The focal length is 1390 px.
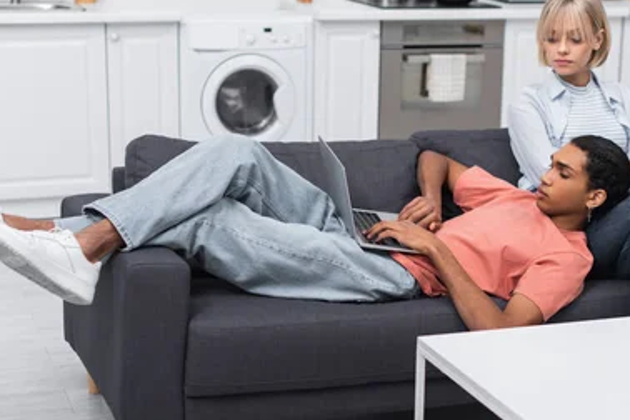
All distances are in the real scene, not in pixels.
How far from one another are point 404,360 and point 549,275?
0.37 meters

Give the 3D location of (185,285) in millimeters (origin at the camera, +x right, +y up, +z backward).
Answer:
(-272, -160, -2943)

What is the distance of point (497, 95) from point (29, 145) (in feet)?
6.32

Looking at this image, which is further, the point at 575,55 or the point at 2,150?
the point at 2,150

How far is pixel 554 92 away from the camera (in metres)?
3.63

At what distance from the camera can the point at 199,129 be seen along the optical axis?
18.1ft

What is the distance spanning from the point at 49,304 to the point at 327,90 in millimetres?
1714

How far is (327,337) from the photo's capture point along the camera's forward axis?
301 cm

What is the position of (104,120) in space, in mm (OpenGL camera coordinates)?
(-811, 343, -5401)

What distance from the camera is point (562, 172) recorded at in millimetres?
3219

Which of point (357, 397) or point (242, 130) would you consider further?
point (242, 130)

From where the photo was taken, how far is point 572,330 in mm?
2828

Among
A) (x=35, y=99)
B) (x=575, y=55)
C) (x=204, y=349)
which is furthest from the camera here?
(x=35, y=99)

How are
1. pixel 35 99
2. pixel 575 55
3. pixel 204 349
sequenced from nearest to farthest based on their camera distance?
1. pixel 204 349
2. pixel 575 55
3. pixel 35 99

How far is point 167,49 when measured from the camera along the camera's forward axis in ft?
17.8

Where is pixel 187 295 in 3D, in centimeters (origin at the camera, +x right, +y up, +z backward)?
(-27, -18, -295)

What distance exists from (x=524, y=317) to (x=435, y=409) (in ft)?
1.86

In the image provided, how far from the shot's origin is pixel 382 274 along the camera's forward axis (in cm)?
315

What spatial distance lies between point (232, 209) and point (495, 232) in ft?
2.00

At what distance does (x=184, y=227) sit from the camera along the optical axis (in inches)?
120

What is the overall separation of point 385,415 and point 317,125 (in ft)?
7.78

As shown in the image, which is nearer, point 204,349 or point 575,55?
point 204,349

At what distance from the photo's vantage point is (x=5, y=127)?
5270mm
